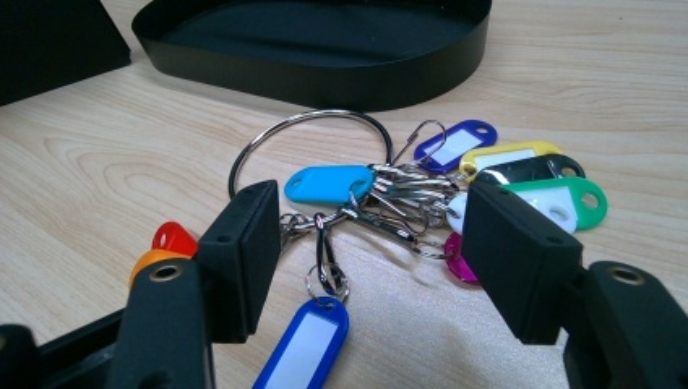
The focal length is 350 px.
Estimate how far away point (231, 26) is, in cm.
32.6
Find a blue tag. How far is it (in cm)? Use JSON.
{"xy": [302, 360], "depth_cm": 11.3}
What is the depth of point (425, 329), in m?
0.120
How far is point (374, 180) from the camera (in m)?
0.152
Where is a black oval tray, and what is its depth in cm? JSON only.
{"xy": [364, 55], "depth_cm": 25.2}
